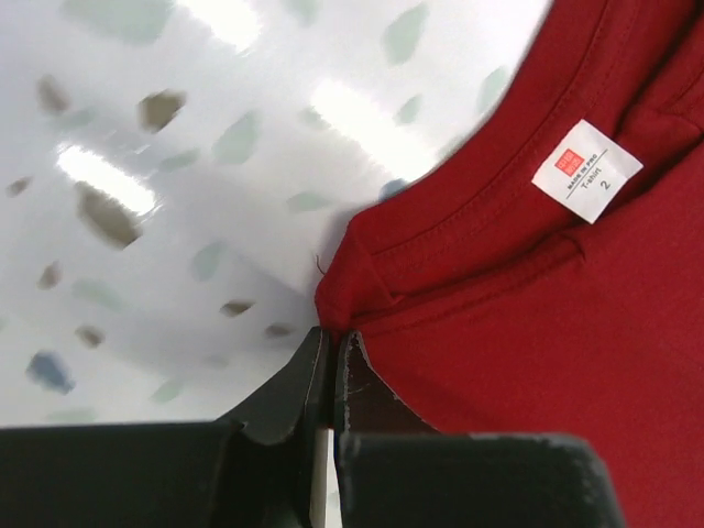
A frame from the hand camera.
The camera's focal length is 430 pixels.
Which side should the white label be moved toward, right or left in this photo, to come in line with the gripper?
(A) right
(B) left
B
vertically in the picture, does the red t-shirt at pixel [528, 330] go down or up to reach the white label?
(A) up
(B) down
A
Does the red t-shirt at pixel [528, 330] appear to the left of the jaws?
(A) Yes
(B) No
B
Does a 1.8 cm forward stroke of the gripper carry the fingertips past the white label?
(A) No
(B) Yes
A
